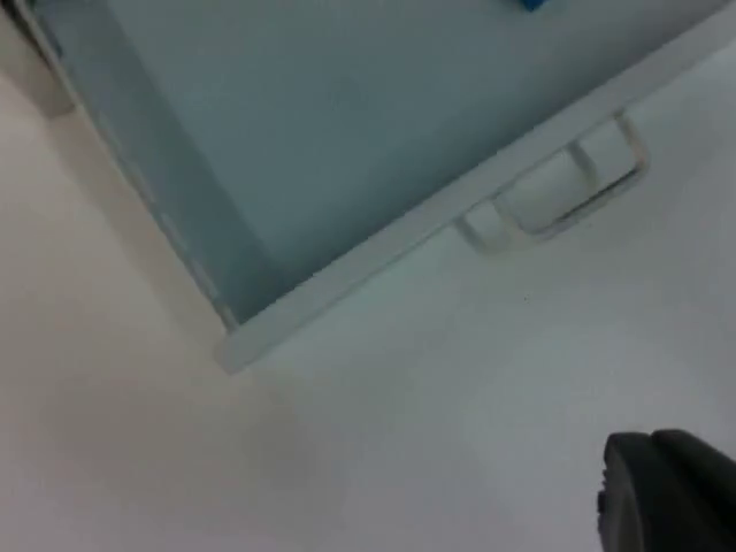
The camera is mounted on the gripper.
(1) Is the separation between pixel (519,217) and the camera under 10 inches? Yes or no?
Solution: no
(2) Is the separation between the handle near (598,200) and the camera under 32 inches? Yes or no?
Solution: yes
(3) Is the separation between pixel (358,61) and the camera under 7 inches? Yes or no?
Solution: no
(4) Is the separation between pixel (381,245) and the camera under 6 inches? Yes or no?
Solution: no
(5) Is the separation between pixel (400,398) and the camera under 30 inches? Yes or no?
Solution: yes
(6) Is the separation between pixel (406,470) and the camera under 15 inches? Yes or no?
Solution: yes
